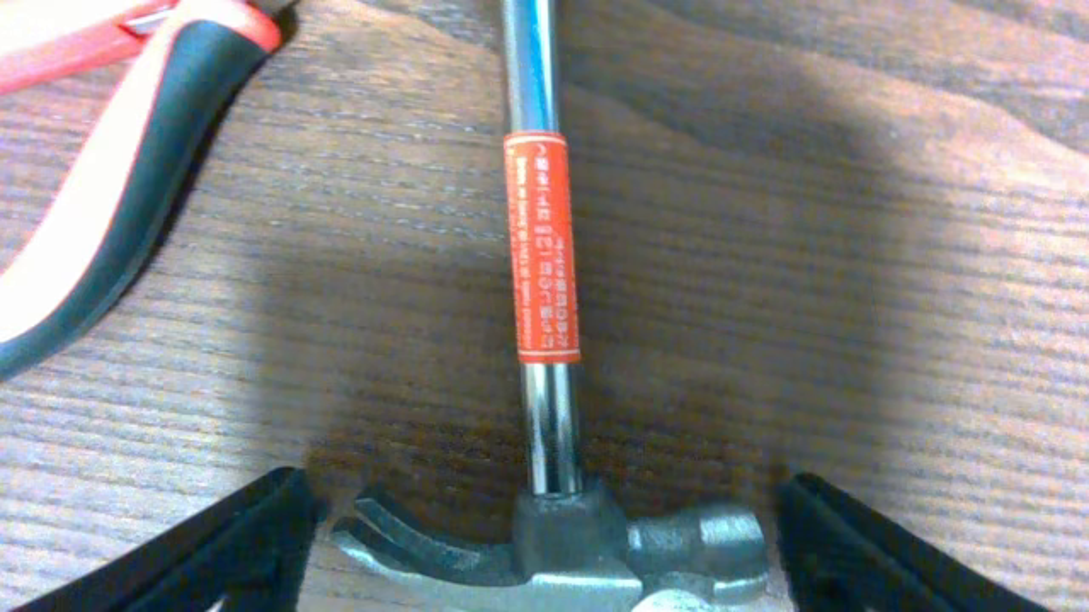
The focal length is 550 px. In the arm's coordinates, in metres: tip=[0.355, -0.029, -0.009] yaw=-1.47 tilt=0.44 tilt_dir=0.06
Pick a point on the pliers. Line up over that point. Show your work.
Pliers: pixel (201, 41)
Spot straight below the gripper: (542, 502)
Gap right in the picture ≈ -0.055 m
Gap up in the picture ≈ 0.076 m
Picture right, in the arm's axes = (cos(yaw), sin(yaw)) = (cos(-1.47), sin(-1.47)) = (0.101, -0.995)
Picture up, in the arm's axes = (-sin(yaw), cos(yaw)) = (0.995, 0.101)
Move = gap right · picture right + gap up · picture up = -0.055 · (0.101, -0.995) + 0.076 · (0.995, 0.101) = (0.070, 0.062) m
New position = tip + move = (0.355, -0.029) + (0.070, 0.062) = (0.425, 0.033) m
Length of the move = √(0.070² + 0.062²) = 0.094 m
Lined up to begin with (within 0.02 m)? 0.094 ≥ 0.02, so no
